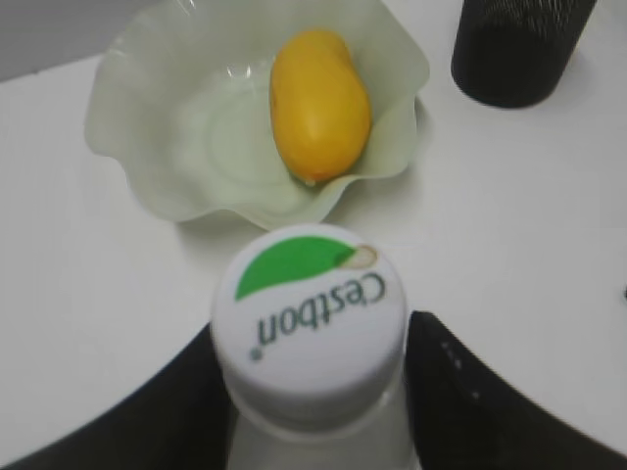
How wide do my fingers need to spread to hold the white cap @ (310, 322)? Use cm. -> 3.1 cm.
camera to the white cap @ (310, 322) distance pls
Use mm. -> 75 mm.
